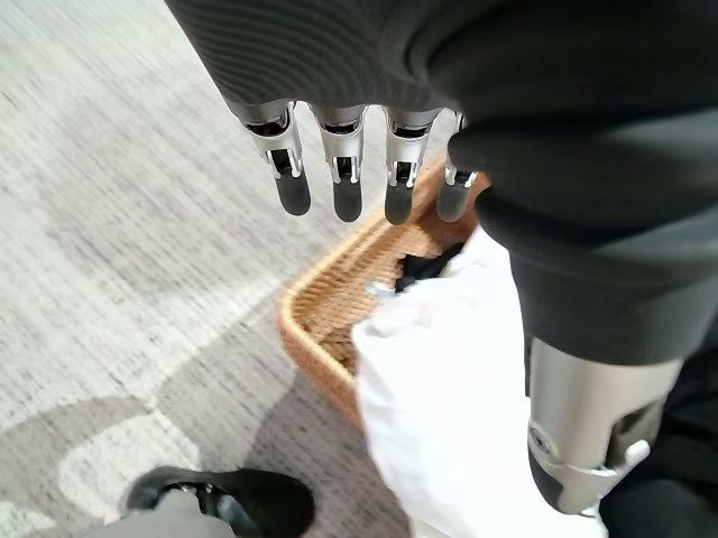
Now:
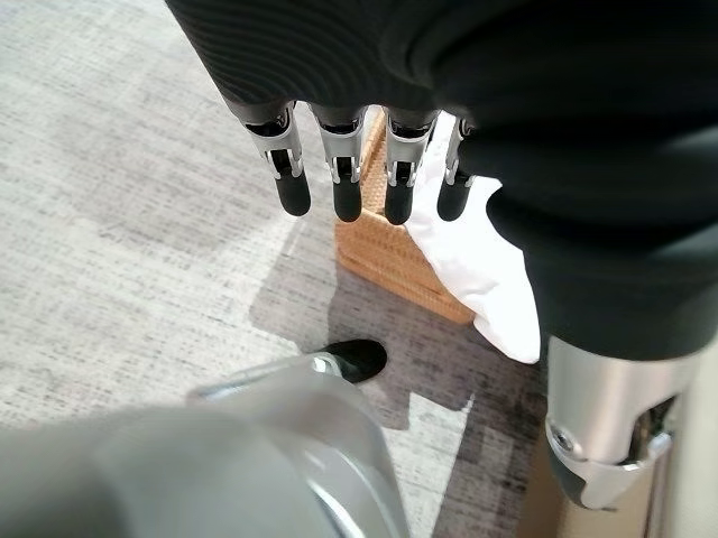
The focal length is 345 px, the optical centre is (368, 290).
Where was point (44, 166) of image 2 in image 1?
[37, 143]
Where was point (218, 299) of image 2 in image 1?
[133, 355]
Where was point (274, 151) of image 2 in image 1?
on the gripper
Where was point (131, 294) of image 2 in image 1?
[40, 312]
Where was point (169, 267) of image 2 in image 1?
[100, 295]
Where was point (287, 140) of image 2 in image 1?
on the gripper
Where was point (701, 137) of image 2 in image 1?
on the gripper
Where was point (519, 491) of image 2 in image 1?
out of view
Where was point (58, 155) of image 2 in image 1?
[58, 136]
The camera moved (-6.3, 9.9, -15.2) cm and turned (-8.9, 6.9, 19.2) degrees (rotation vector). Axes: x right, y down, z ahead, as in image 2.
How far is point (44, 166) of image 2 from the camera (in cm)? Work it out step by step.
Same point in image 1: (37, 143)
Lens distortion: small
Corrected for the turn = (37, 143) rotated by (8.9, -6.9, -19.2) degrees = (-128, 203)
Parallax in x = -128 - 44 = -172 px
Pixels from centre = -128 - 368 = -496 px
Depth = (focal length · move right - pixels from centre · move ahead) / parallax = (345 · (-6.3) - (-496) · (-15.2)) / (-172) = (-2173.5 - 7539.2) / (-172) = -9712.7 / (-172) = 56.5 cm
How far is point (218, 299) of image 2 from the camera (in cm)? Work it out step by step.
Same point in image 1: (133, 355)
Lens distortion: small
Corrected for the turn = (133, 355) rotated by (8.9, -6.9, -19.2) degrees = (106, 389)
Parallax in x = 106 - 218 = -112 px
Pixels from centre = 106 - 368 = -262 px
Depth = (focal length · move right - pixels from centre · move ahead) / parallax = (345 · (-6.3) - (-262) · (-15.2)) / (-112) = (-2173.5 - 3982.4) / (-112) = -6155.9 / (-112) = 55.0 cm
